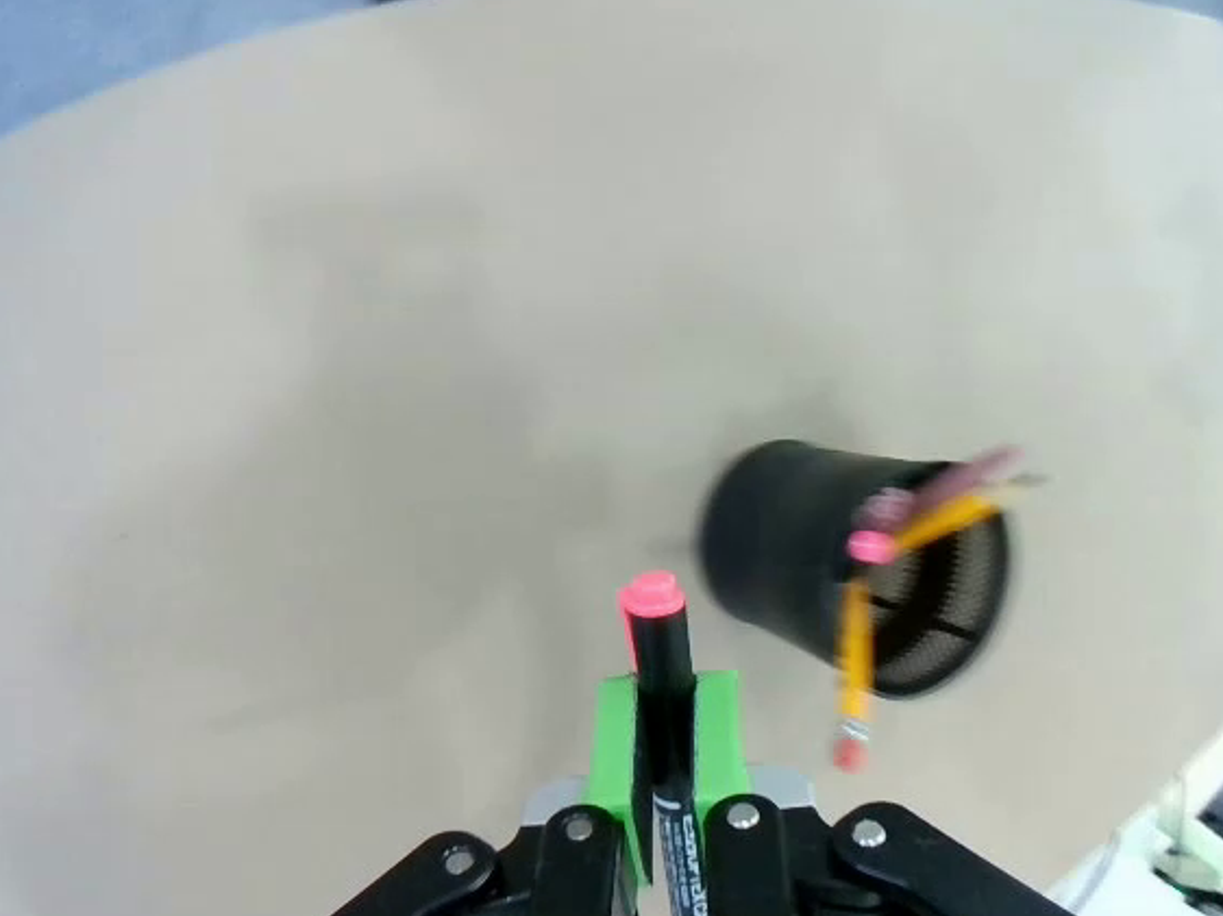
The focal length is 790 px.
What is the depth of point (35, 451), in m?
0.22
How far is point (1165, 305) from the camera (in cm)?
42.5
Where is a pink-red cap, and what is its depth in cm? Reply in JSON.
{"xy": [651, 597], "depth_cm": 13.9}
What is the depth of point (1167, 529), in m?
0.46
